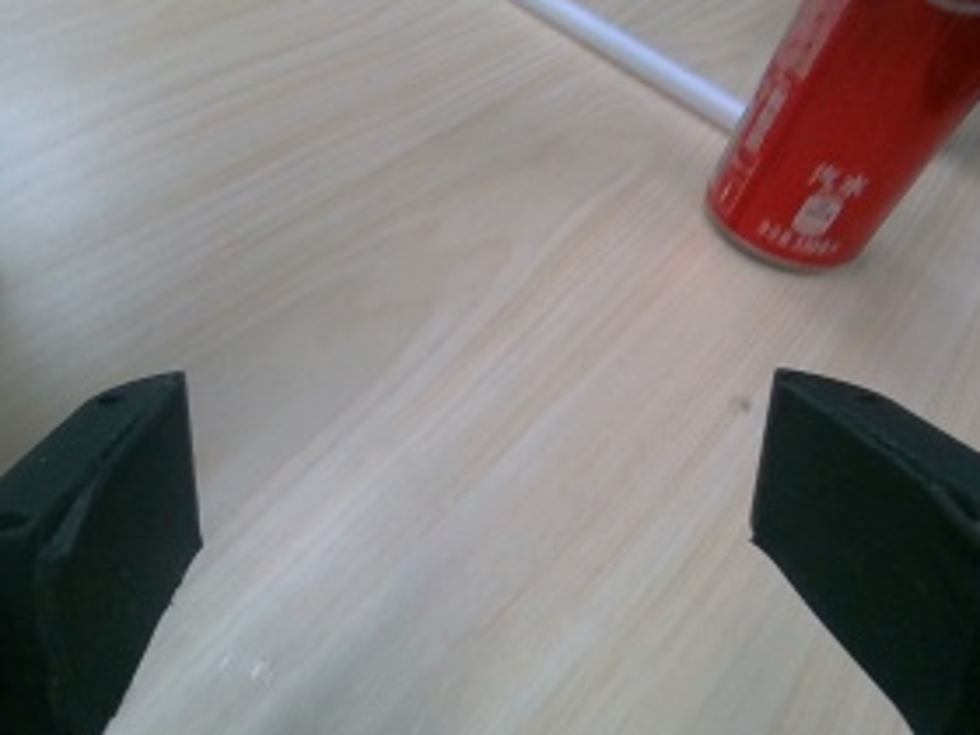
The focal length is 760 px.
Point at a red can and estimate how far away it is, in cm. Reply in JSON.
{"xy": [915, 19], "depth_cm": 19.0}
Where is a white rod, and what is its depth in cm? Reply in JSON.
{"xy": [673, 78], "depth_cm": 31.6}
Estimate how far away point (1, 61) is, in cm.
27.6
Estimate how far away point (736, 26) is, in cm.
37.3
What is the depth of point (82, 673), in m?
0.068
